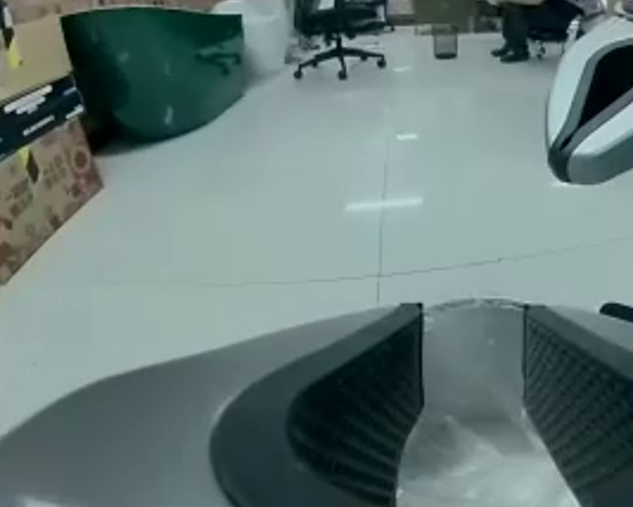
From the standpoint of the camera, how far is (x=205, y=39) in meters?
1.732

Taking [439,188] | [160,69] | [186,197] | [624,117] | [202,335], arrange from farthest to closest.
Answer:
1. [160,69]
2. [186,197]
3. [439,188]
4. [202,335]
5. [624,117]

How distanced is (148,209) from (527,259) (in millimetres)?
1204

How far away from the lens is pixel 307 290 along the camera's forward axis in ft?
2.815

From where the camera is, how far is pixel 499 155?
1.110m

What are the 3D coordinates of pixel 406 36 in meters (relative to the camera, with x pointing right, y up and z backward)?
(0.882, 2.437, -3.507)

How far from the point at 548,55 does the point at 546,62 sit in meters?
0.286

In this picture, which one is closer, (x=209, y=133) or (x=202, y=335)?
(x=202, y=335)

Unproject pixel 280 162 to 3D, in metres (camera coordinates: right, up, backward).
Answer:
(-0.144, 0.336, -1.395)

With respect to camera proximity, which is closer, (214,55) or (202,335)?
(202,335)

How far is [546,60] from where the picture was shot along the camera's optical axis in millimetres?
2029

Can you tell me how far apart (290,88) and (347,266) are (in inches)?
69.19

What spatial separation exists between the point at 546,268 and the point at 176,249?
0.967 m

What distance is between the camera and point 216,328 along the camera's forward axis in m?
0.836

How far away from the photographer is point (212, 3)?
8.943ft

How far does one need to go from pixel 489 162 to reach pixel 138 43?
1569 millimetres

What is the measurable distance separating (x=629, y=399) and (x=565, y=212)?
95.7cm

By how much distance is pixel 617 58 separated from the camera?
0.128 m

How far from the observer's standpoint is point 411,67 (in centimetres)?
230.5

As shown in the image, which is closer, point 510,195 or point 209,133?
point 510,195

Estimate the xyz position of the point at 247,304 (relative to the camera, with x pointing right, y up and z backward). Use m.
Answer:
(-0.152, -0.113, -0.869)

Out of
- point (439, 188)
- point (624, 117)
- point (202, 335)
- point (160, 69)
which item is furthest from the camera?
point (160, 69)

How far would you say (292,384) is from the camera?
85 millimetres
